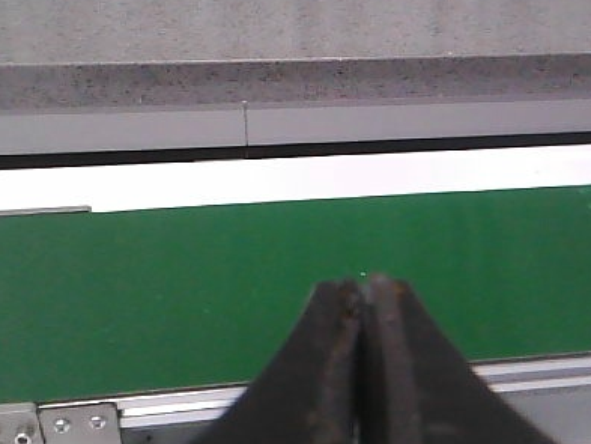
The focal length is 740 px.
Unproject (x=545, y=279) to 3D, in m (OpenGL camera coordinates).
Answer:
(0.142, -0.033, -0.415)

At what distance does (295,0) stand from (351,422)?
669 millimetres

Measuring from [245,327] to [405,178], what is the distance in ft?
0.925

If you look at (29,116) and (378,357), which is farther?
(29,116)

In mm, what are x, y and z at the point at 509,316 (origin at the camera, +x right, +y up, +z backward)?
(114, -51, -392)

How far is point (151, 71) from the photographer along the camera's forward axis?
599mm

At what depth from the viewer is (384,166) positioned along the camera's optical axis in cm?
64.7

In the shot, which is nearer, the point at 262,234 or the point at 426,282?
the point at 426,282

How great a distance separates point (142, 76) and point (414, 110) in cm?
23.3

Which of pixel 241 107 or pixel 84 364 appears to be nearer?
pixel 84 364

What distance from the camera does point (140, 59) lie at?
600mm

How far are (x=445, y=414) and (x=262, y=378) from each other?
2.2cm

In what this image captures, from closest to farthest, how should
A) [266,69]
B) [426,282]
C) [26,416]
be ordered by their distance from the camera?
[26,416], [426,282], [266,69]

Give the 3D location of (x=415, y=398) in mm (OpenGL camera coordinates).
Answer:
(13, -19, -82)

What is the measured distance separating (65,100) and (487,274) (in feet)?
1.231

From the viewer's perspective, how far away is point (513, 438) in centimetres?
7.4

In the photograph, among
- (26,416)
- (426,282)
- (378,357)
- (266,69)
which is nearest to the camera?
(378,357)

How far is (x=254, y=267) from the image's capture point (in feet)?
1.418

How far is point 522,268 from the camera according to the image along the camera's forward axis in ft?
1.389

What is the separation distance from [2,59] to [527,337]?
1.481 ft

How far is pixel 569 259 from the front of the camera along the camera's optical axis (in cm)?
43.0

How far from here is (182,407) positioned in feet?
1.193

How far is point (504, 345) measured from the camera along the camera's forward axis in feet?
1.234
